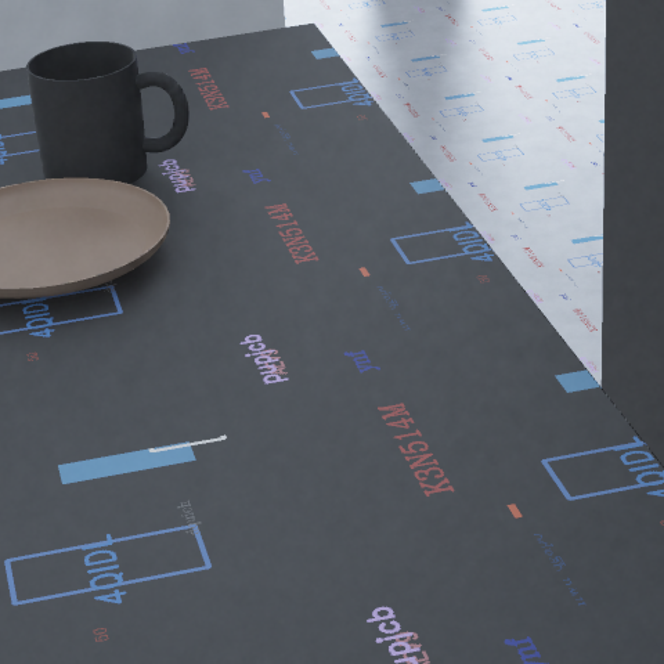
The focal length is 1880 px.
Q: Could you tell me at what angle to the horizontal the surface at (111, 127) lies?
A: 89 degrees.
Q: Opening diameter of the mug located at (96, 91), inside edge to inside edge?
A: 71 mm.
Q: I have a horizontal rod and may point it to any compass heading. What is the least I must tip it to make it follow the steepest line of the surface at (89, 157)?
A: 89 degrees.
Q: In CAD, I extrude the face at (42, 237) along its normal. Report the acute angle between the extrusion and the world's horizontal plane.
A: 90 degrees.
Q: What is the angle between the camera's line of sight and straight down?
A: 61 degrees.
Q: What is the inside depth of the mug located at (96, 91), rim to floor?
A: 74 mm.
